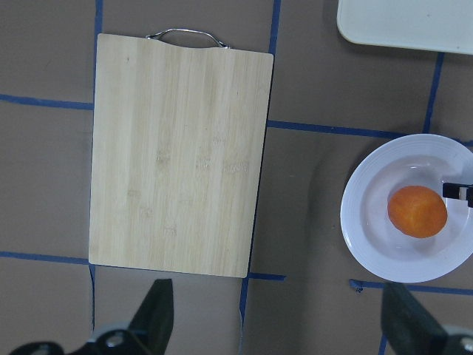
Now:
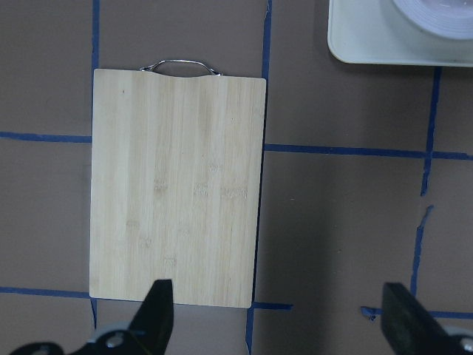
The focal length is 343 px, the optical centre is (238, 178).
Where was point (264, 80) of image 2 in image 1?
[271, 55]
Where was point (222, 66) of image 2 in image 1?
[229, 39]
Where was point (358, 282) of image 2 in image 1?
[348, 257]
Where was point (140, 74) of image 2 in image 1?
[146, 42]
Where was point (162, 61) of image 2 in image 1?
[169, 30]
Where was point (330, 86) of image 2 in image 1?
[336, 66]
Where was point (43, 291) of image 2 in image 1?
[41, 257]
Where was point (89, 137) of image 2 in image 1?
[90, 104]
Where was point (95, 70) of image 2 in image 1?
[99, 35]
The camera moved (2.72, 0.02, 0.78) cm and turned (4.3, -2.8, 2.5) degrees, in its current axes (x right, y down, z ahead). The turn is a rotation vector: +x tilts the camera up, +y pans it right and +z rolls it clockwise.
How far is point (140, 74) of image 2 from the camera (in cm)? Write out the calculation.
Same point in image 1: (146, 42)
Lens distortion: small
With the camera's turn undone = (146, 42) rotated by (-4.3, 2.8, -2.5) degrees = (161, 76)
Disparity in x = 161 - 140 = 21 px
Pixels from centre = 161 - 238 = -77 px
Depth = (focal length × move right - pixels from centre × move ahead) / disparity = (343 × 2.72 - (-77) × 0.78) / 21 = (932.96 - (-60.06)) / 21 = 993.02 / 21 = 47.3 cm
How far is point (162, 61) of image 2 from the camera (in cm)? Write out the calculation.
Same point in image 1: (169, 30)
Lens distortion: small
With the camera's turn undone = (169, 30) rotated by (-4.3, 2.8, -2.5) degrees = (182, 63)
Disparity in x = 182 - 162 = 20 px
Pixels from centre = 182 - 238 = -56 px
Depth = (focal length × move right - pixels from centre × move ahead) / disparity = (343 × 2.72 - (-56) × 0.78) / 20 = (932.96 - (-43.68)) / 20 = 976.64 / 20 = 48.8 cm
